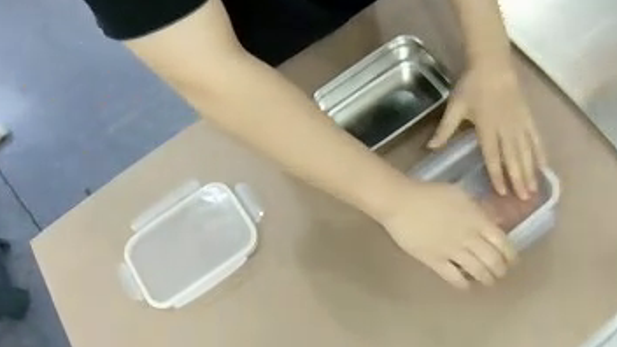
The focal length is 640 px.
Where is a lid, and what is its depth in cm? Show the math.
Location: (197, 237)
Endpoints: (128, 286), (252, 198)
Size in pixels = √((252 − 128)² + (286 − 198)²) = 152 px
Actual size ≈ 22.2 cm
Distance = focal length × actual size ÷ size in pixels = 640 × 22.2 ÷ 152 = 93.5 cm
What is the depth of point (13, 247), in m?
2.155
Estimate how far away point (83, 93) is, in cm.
230.2
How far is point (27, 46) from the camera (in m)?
2.527
